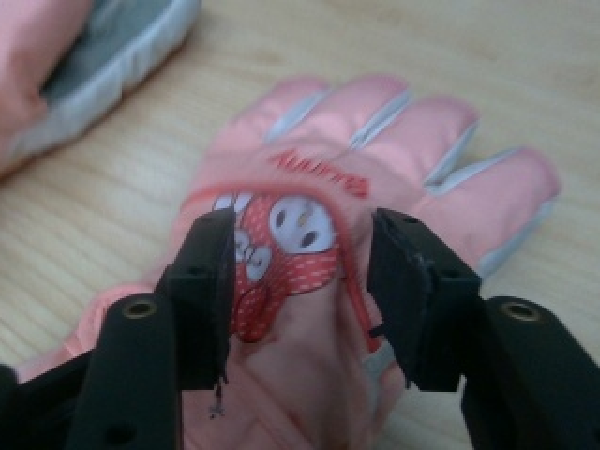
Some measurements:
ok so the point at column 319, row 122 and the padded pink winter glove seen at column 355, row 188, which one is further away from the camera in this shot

point at column 319, row 122

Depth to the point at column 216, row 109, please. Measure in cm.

18.5

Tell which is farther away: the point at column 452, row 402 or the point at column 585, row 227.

point at column 585, row 227

